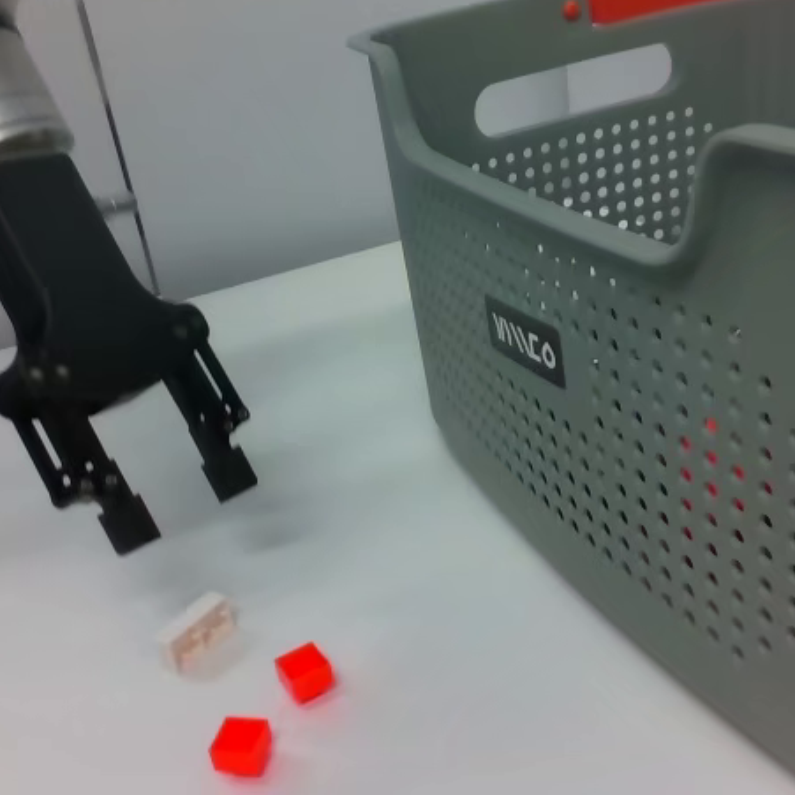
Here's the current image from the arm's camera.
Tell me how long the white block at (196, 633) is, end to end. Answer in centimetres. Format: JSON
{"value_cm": 3.7}
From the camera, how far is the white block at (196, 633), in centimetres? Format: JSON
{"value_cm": 42.5}
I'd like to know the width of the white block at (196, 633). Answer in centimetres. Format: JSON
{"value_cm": 2.0}
